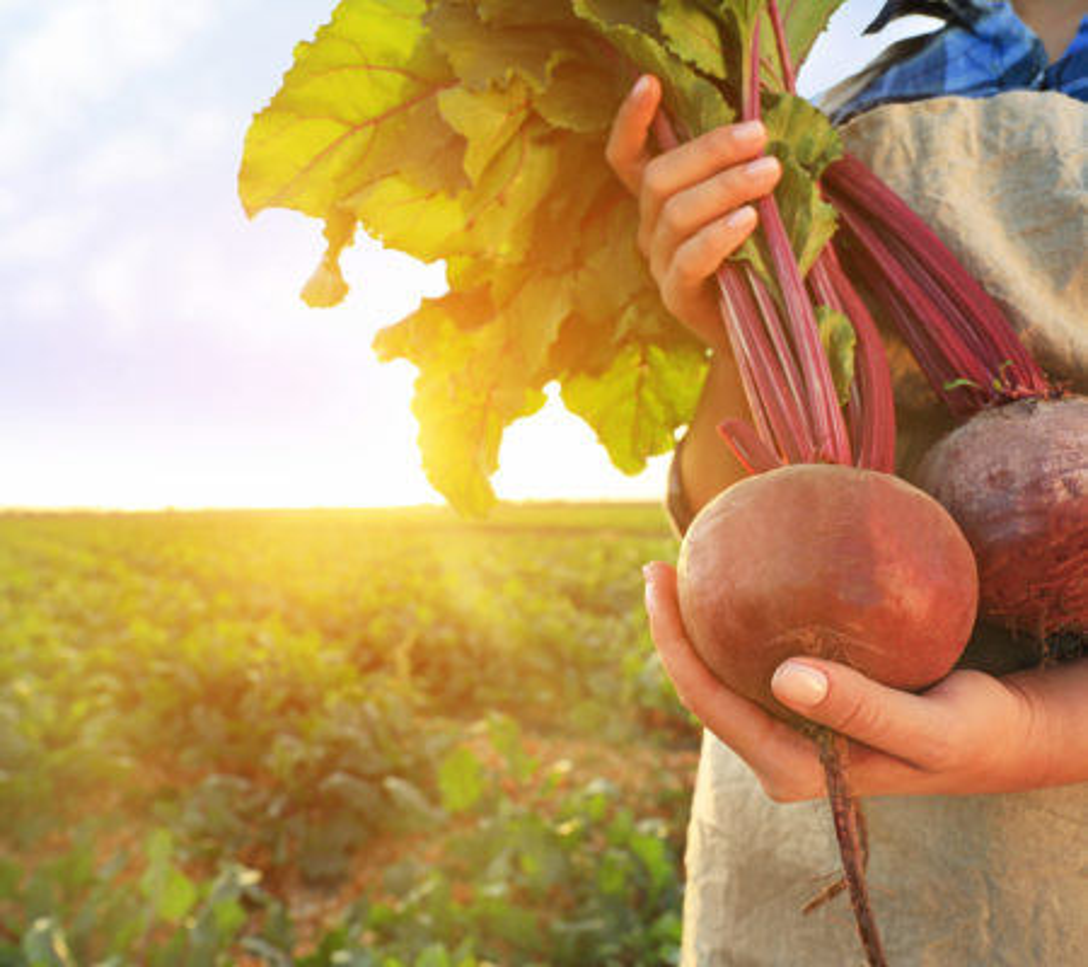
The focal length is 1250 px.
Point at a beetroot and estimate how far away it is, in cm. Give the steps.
Pixel: (825, 578)
Endpoints: (680, 574), (975, 583)
Span in the image = √((975 - 680)² + (583 - 574)²) = 295 px
Real span ≈ 10.5 cm
Depth = focal length · real span / span in the image = 1250 · 10.5 / 295 = 44.5 cm
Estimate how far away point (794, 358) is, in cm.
51.0
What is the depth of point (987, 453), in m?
0.480
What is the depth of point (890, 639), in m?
0.439
